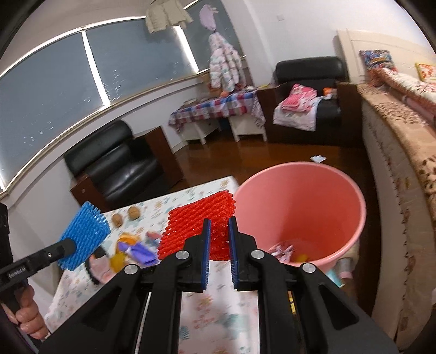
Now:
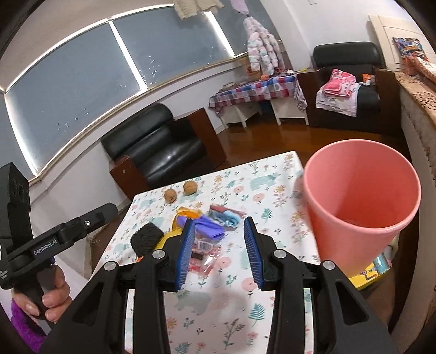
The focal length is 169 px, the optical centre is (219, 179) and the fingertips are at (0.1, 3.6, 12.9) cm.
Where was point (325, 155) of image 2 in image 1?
[260, 180]
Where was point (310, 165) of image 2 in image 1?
[242, 191]
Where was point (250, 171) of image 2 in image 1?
[186, 198]
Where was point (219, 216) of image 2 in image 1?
[154, 243]
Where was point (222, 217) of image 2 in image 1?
[155, 244]
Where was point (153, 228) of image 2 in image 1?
[101, 252]
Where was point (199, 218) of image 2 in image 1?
[136, 245]
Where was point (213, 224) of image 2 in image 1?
[146, 251]
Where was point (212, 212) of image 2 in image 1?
[149, 238]
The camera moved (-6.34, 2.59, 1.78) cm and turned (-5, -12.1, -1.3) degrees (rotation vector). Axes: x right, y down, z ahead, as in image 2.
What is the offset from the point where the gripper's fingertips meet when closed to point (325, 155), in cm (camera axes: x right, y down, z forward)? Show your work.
In image 1: (260, 180)
Lens distortion: too large to triangulate
Depth: about 27.8 cm
Right of the camera: about 20.7 cm
Down from the camera: about -4.7 cm
From the fingertips = (right, down, depth) - fingertips = (20.7, -4.7, 27.8) - (0.1, 3.6, 12.9) = (20.6, -8.3, 14.9) cm
Would closing now pinch that exact spot? no
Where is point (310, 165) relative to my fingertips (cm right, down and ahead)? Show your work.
In image 1: (242, 191)
Lens distortion: too large to triangulate
Depth: about 26.5 cm
Right of the camera: about 16.2 cm
Down from the camera: about -2.5 cm
From the fingertips = (right, down, depth) - fingertips = (16.2, -2.5, 26.5) - (0.1, 3.6, 12.9) = (16.1, -6.1, 13.6) cm
Would closing now pinch that exact spot? no
